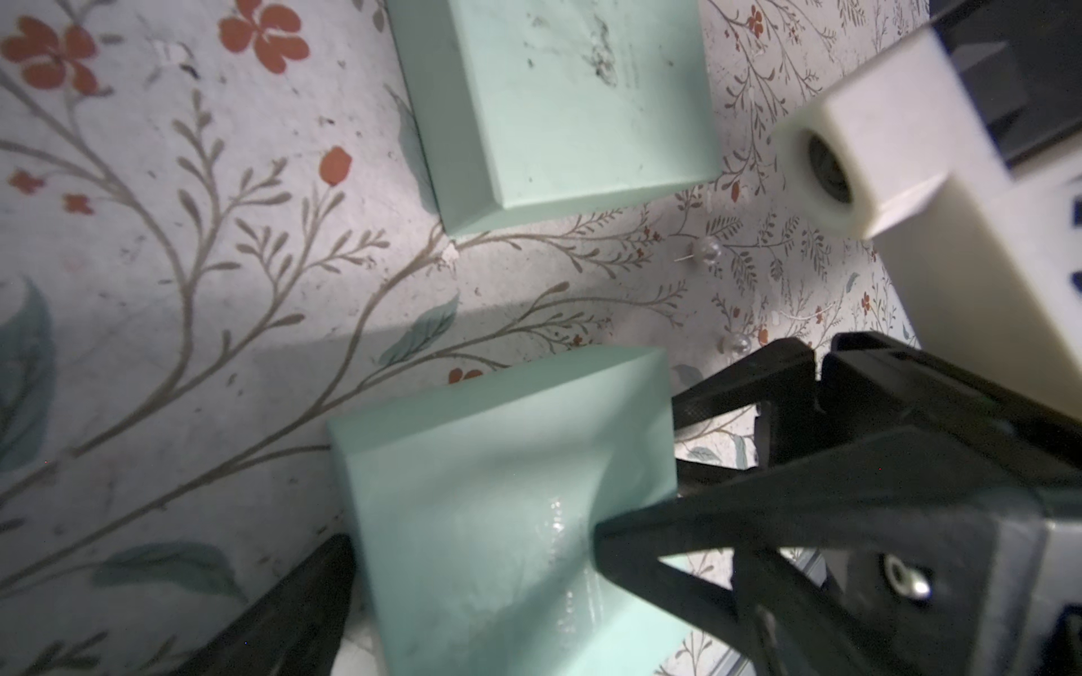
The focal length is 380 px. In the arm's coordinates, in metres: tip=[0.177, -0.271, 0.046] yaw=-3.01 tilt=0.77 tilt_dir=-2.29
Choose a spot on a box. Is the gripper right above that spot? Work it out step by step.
Box: pixel (498, 467)
Spot straight below the gripper: (479, 507)
Error right in the picture ≈ -0.015 m, after correcting for the viewing angle (in raw pixels, the point is right of the landing spot)
Error up in the picture ≈ 0.023 m
Picture right, in the arm's axes = (cos(yaw), sin(yaw)) = (cos(-3.01), sin(-3.01)) = (-0.991, -0.131)
Picture up, in the arm's axes = (-sin(yaw), cos(yaw)) = (0.131, -0.991)
Move = error right × picture right + error up × picture up = -0.015 × (-0.991, -0.131) + 0.023 × (0.131, -0.991) = (0.018, -0.021) m
New position = tip + move = (0.177, -0.271) + (0.018, -0.021) = (0.195, -0.292) m
Distance to move = √(0.018² + (-0.021)²) = 0.028 m
Lined up (within 0.02 m)? 0.028 ≥ 0.02, so no
